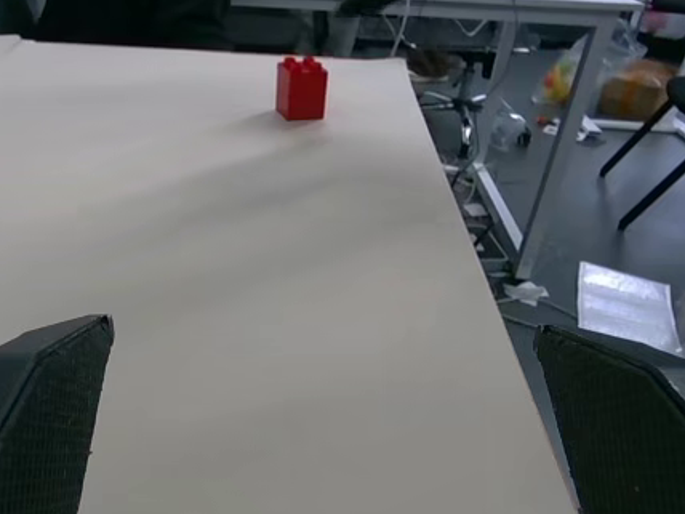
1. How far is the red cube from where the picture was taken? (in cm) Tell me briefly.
About 51.5 cm from the camera.
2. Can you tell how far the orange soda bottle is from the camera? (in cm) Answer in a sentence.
I'd need a view that shows the orange soda bottle, and this one doesn't.
